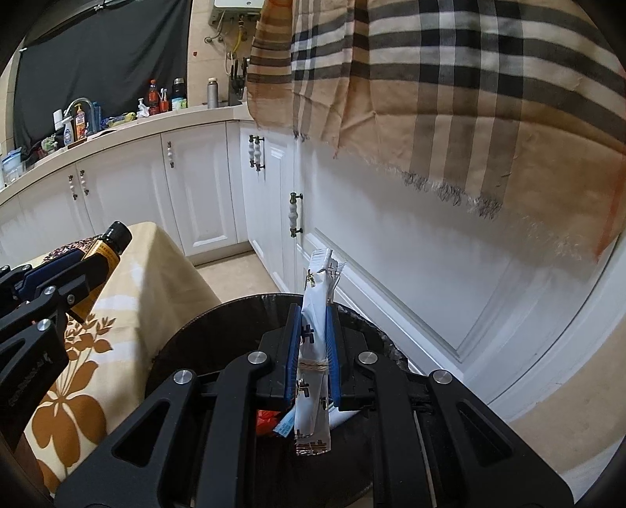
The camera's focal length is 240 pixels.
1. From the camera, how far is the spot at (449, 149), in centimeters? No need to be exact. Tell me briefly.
I'd estimate 18 cm.
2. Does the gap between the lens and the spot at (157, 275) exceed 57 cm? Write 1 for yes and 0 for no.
0
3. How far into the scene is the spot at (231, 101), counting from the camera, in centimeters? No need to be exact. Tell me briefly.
113 cm.
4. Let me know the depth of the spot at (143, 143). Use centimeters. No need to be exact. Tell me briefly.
Estimated at 74 cm.
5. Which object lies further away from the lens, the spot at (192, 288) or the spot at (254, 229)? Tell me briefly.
My answer is the spot at (254, 229).
